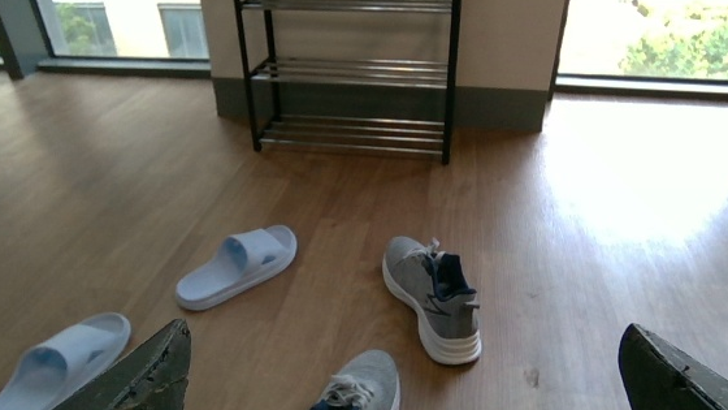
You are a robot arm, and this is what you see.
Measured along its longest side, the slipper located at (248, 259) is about 23.0 centimetres.
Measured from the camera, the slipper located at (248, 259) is 86.5 centimetres away.
